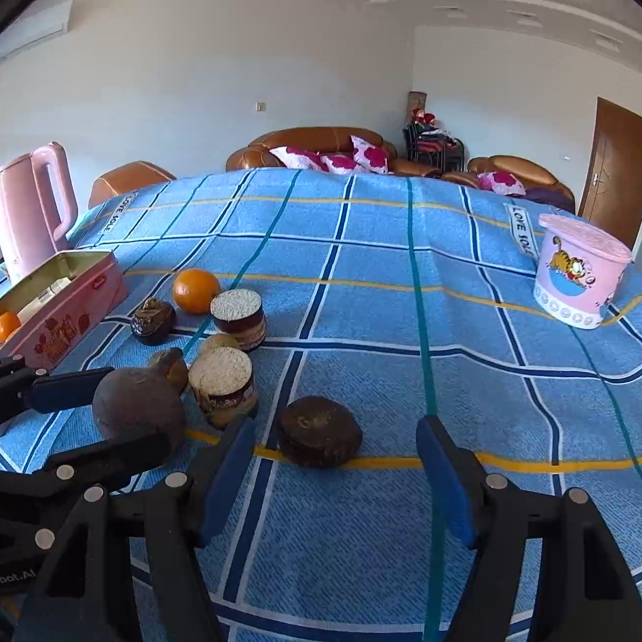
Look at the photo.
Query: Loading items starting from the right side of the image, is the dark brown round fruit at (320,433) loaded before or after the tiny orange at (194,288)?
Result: Before.
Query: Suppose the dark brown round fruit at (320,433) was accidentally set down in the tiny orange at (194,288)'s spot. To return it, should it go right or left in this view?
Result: Right.
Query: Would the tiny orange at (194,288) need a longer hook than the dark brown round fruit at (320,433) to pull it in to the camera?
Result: Yes.
